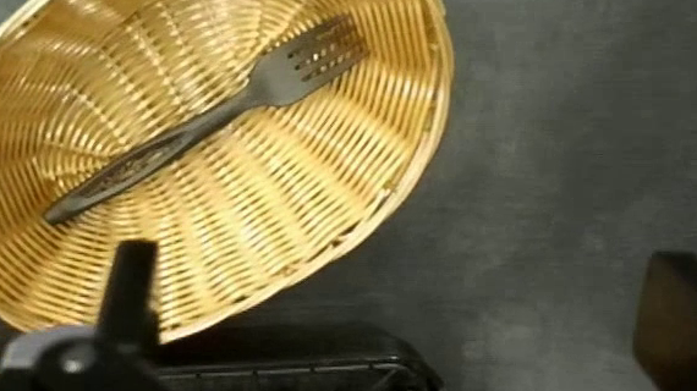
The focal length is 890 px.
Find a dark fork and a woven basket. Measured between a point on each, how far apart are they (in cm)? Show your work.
Dark fork: pixel (218, 114), depth ~ 40.0 cm
Woven basket: pixel (144, 29), depth ~ 39.5 cm
Gap in the image plane ~ 4.9 cm
Depth gap = 40.0 - 39.5 = 0.5 cm
Distance = sqrt(gap in the image plane**2 + depth gap**2) = sqrt(4.9**2 + 0.5**2) = 4.9 cm
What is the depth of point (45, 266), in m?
0.402
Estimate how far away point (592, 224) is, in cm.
44.0
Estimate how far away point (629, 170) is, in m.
0.431
